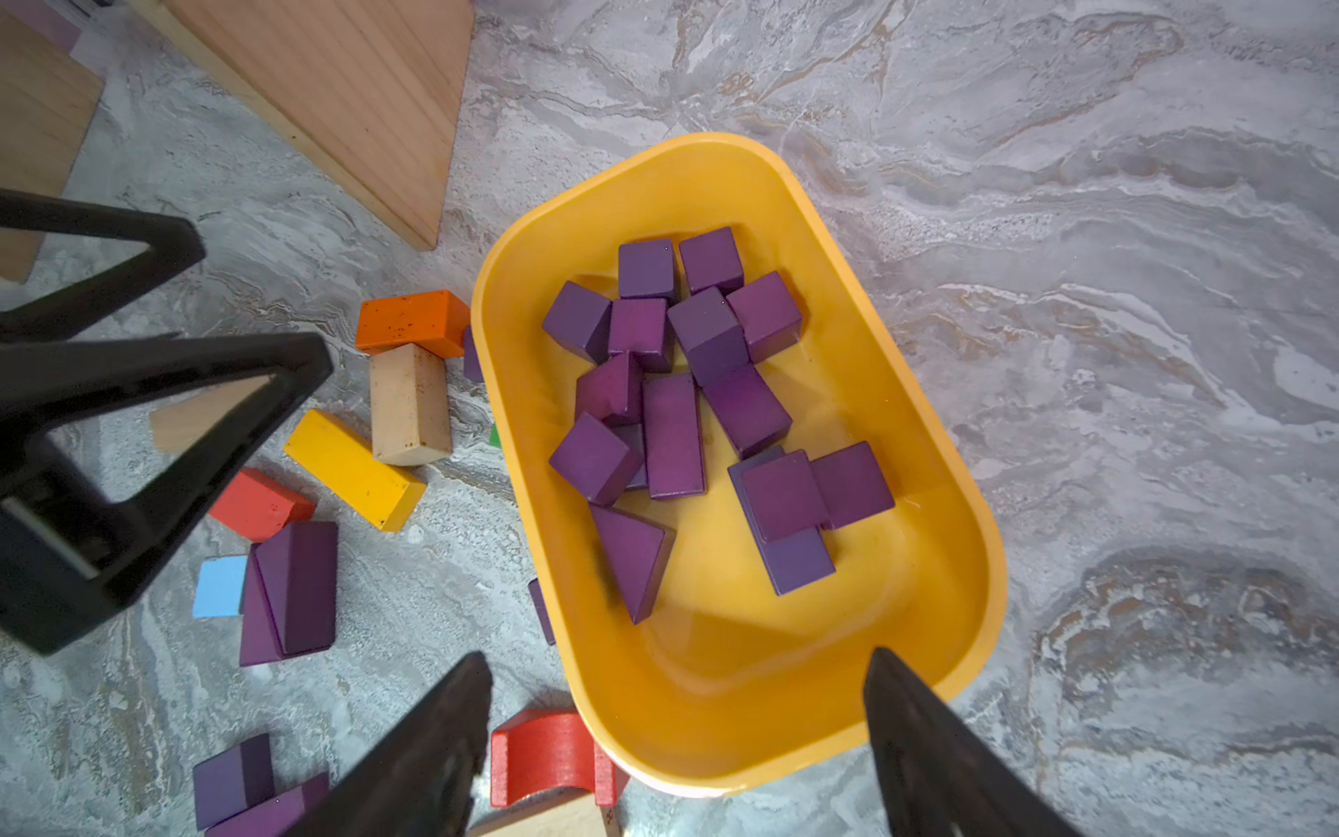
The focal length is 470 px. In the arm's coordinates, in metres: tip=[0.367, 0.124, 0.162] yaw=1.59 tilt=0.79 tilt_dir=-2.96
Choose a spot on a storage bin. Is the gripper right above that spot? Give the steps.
Storage bin: pixel (759, 651)
Spot straight below the gripper: (721, 618)
Offset right in the image ~ 0.018 m
Offset up in the image ~ -0.013 m
Image right, in the arm's axes = (cos(yaw), sin(yaw)) = (cos(1.59), sin(1.59)) = (-0.019, 1.000)
Image up, in the arm's axes = (-sin(yaw), cos(yaw)) = (-1.000, -0.019)
Move = offset right * image right + offset up * image up = 0.018 * (-0.019, 1.000) + (-0.013) * (-1.000, -0.019) = (0.013, 0.018) m
Target = tip + move = (0.367, 0.124) + (0.013, 0.018) = (0.380, 0.142) m
Length of the move = sqrt(0.013**2 + 0.018**2) = 0.022 m
Lined up (within 0.02 m)? 0.022 >= 0.02, so no
